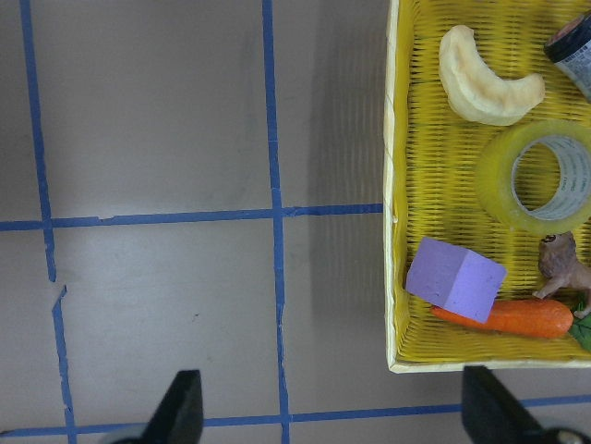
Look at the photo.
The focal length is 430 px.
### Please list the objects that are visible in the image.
Yellow container, banana, tape roll, purple block, carrot, small brown figure, dark-capped object

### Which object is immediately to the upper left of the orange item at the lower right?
The purple block

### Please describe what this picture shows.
The picture shows a yellow container holding a banana, a roll of tape, a purple block, a carrot and other small objects, placed on a grey surface marked with blue lines, with dark gripper fingers at the lower edge.

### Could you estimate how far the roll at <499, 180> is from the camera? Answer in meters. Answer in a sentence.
The roll at <499, 180> lies at roughly 0.410 m from the camera.

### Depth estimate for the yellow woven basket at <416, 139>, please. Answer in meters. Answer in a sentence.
The yellow woven basket at <416, 139> is at a depth of 0.449 m.

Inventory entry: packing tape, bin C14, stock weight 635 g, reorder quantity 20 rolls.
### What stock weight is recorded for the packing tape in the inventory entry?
The recorded stock weight is 635 g.

